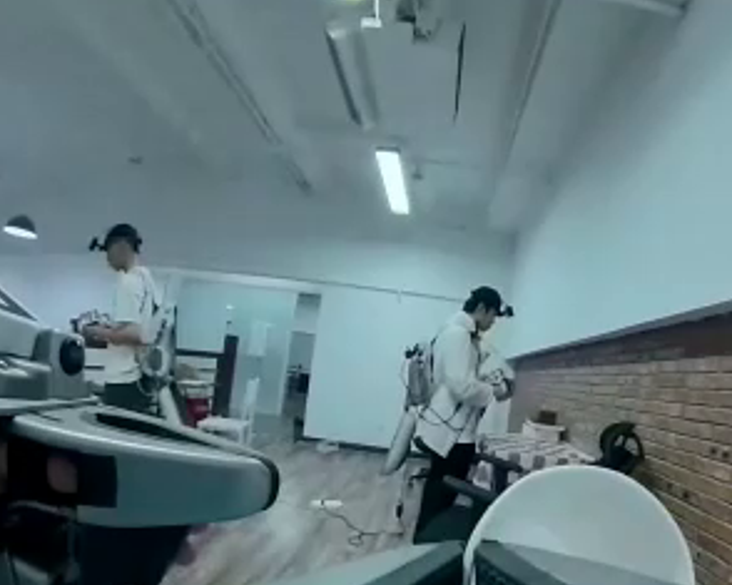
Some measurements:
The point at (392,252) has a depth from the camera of 503 centimeters.
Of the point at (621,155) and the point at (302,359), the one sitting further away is the point at (302,359).
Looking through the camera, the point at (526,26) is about 202 centimeters away.
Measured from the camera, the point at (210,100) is 371 centimeters away.
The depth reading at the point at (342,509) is 264 centimeters.
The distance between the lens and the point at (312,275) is 519 centimeters.
